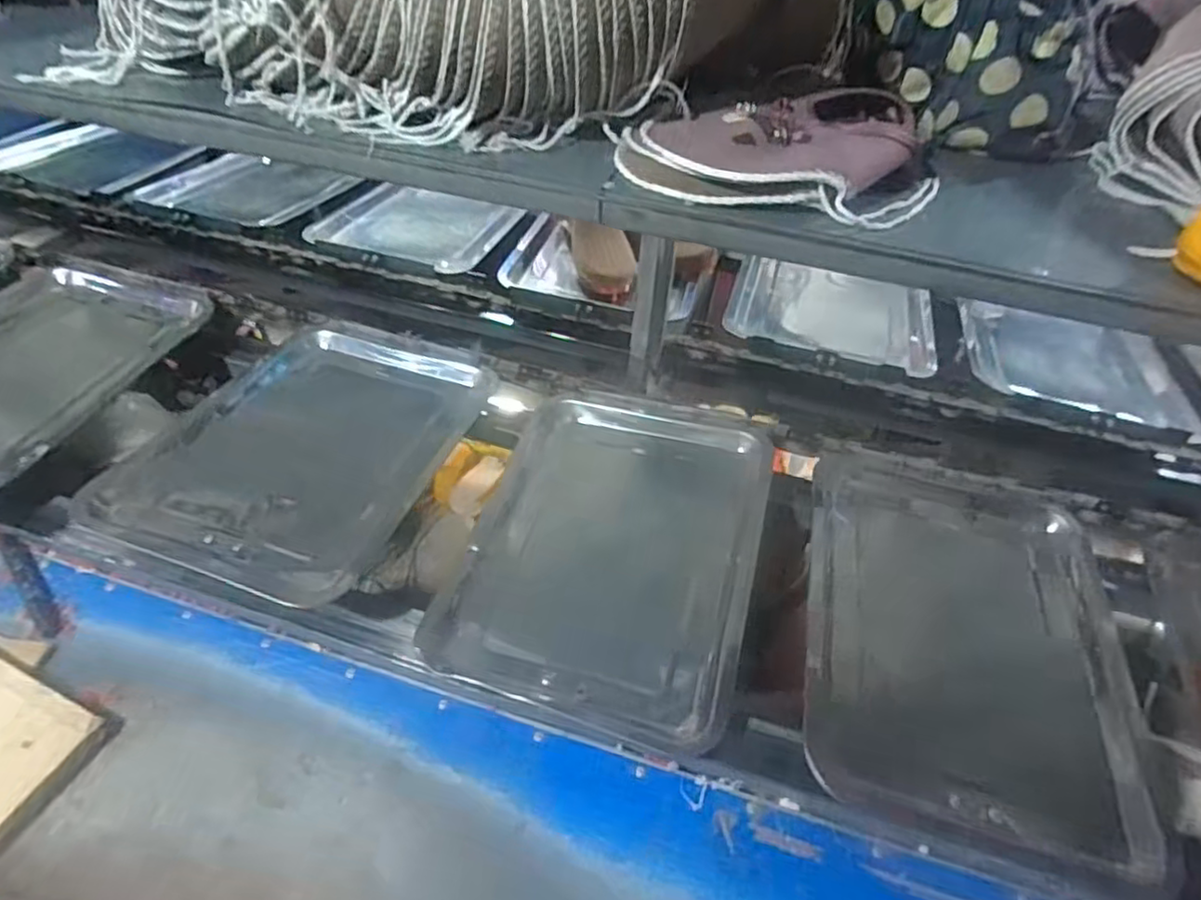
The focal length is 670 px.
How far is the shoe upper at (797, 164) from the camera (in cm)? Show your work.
Opposite edges: (618, 134), (940, 181)
Physical size ≈ 22.6 cm
Size in pixels = √((940 - 618)² + (181 - 134)²) = 325 px
Depth = focal length × physical size / size in pixels = 670 × 22.6 / 325 = 46.6 cm
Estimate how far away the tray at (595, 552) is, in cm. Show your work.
Opposite edges: (679, 405), (571, 722)
Physical size ≈ 32.0 cm
Size in pixels = √((679 - 571)² + (722 - 405)²) = 335 px
Depth = focal length × physical size / size in pixels = 670 × 32.0 / 335 = 64.0 cm
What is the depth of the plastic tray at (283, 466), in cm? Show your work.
Opposite edges: (73, 516), (493, 377)
Physical size ≈ 44.9 cm
Size in pixels = √((493 - 73)² + (516 - 377)²) = 442 px
Depth = focal length × physical size / size in pixels = 670 × 44.9 / 442 = 68.1 cm
